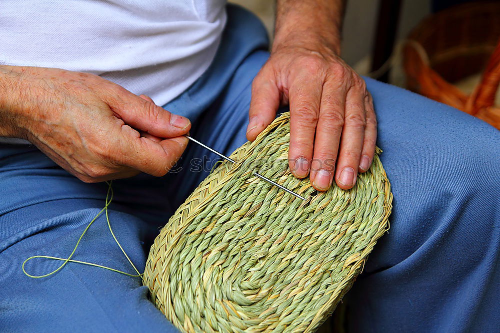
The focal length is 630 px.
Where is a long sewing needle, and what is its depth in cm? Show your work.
Location: (254, 173)
Opposite edges: (184, 135), (305, 199)
Size in pixels = √((305 - 184)² + (199 - 135)²) = 137 px
Actual size ≈ 11.5 cm
Depth = focal length × actual size / size in pixels = 630 × 11.5 / 137 = 52.9 cm
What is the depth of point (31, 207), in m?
0.538
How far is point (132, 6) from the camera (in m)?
0.578
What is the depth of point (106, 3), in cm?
56.9
